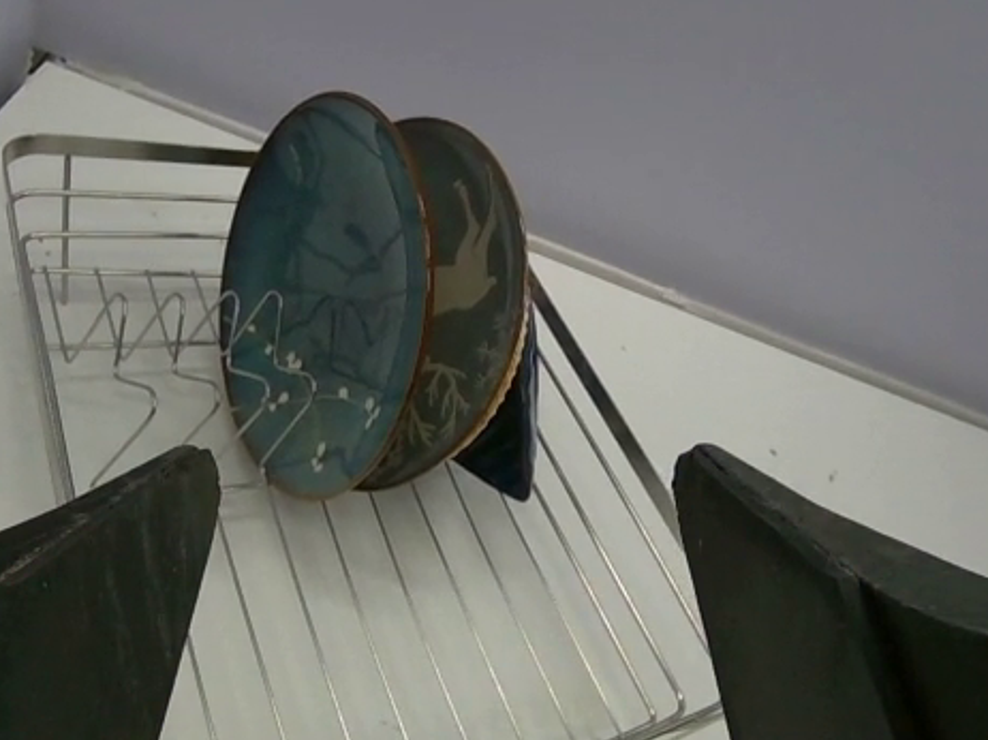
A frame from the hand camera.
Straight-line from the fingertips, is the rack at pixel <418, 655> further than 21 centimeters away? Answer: yes
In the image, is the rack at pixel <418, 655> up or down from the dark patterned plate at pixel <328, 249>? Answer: down
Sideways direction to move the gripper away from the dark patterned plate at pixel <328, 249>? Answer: right
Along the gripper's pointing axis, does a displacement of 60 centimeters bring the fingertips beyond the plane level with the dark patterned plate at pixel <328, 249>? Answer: yes
